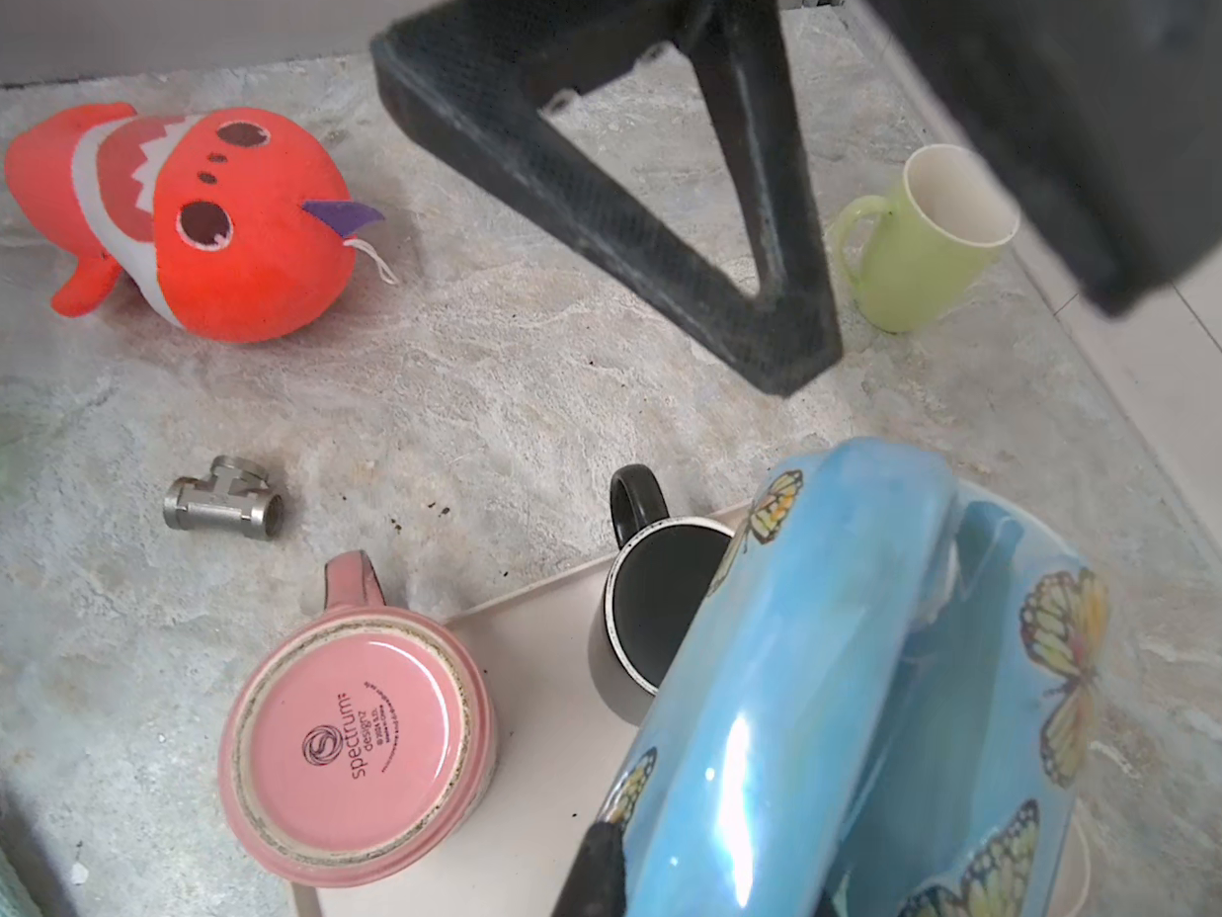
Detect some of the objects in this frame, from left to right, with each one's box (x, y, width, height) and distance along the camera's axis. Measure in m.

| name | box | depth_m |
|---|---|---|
| red shark plush toy | [5, 104, 389, 239] | 0.330 |
| pink mug | [218, 550, 280, 337] | 0.232 |
| black mug | [588, 464, 145, 261] | 0.299 |

